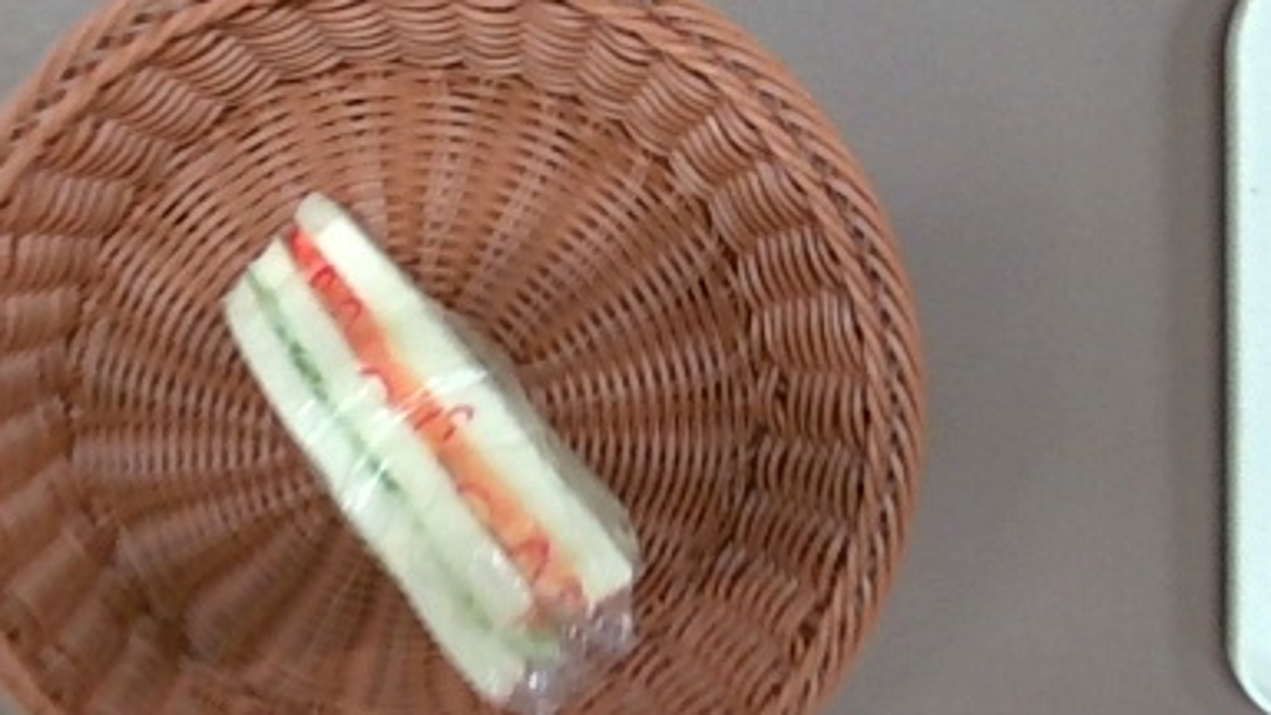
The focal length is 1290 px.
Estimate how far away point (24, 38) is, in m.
0.385
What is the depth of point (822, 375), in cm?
37.8
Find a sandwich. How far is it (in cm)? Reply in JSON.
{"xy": [428, 458], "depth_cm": 32.6}
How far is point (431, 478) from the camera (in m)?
0.323
